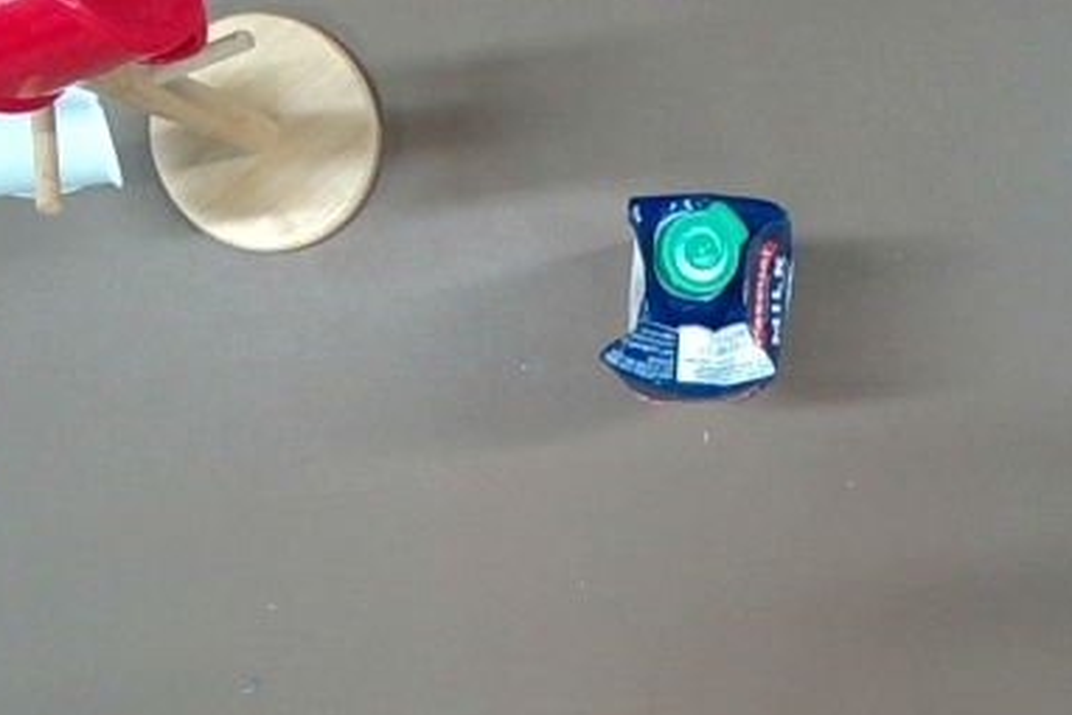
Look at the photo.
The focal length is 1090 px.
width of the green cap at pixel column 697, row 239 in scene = 3.1cm.
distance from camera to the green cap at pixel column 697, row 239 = 40.7cm.
